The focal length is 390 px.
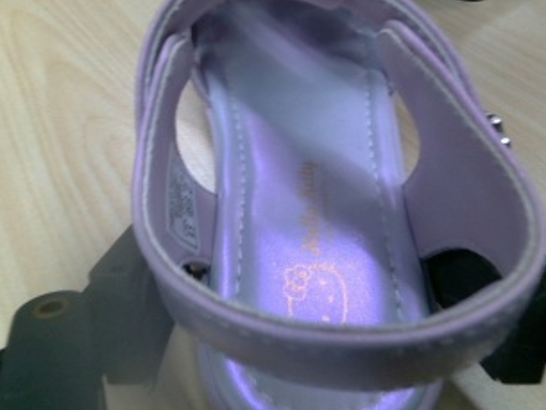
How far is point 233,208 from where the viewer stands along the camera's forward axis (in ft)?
0.328

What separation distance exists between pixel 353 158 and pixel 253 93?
0.131ft

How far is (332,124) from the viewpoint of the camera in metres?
0.112

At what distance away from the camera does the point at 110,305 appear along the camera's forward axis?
0.063 m

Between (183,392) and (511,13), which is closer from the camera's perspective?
(183,392)

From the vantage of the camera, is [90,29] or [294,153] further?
[90,29]

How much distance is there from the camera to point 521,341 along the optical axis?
66mm

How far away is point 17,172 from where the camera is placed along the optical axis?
0.410 feet

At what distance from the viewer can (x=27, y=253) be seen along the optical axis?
0.362ft

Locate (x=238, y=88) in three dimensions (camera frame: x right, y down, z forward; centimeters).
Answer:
(-1.1, -3.7, 12.3)

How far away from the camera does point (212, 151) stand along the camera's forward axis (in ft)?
0.380

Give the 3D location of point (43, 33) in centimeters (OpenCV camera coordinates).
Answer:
(-9.7, -7.3, 16.2)

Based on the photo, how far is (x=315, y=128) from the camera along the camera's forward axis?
0.367 ft

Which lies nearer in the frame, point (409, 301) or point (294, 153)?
point (409, 301)

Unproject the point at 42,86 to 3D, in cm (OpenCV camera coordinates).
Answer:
(-8.7, -4.5, 14.5)

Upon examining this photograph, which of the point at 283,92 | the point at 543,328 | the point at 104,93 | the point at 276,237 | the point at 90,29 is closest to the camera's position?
the point at 543,328

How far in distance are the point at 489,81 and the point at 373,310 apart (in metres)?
0.107

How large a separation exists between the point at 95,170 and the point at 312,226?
7.5 cm

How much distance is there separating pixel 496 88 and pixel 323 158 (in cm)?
8.3

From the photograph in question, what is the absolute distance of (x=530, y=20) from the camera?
16.0 cm

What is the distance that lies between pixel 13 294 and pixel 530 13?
215mm

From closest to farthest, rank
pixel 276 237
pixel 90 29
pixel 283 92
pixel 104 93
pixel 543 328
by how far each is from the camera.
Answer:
pixel 543 328, pixel 276 237, pixel 283 92, pixel 104 93, pixel 90 29
